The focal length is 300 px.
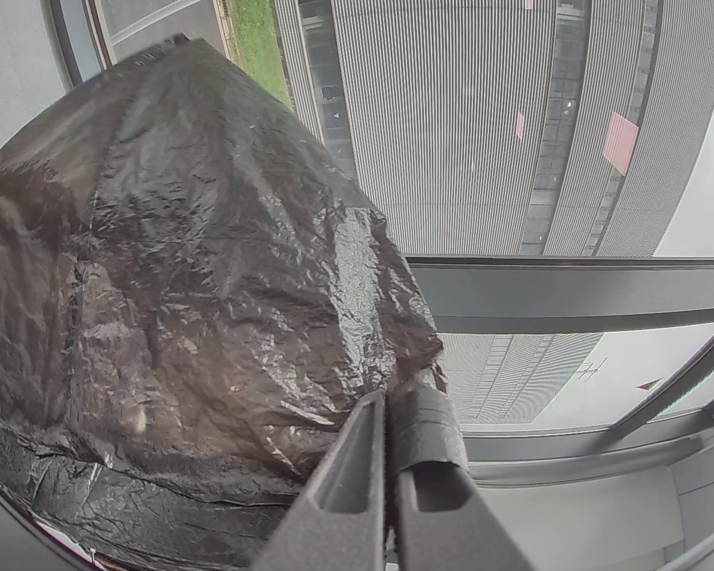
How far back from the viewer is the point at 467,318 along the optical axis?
57.3cm

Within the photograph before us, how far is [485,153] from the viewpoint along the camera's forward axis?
56.9cm

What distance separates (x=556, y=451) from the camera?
1.54 meters

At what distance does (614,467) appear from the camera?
143.3 centimetres

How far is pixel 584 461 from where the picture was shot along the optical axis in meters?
1.47
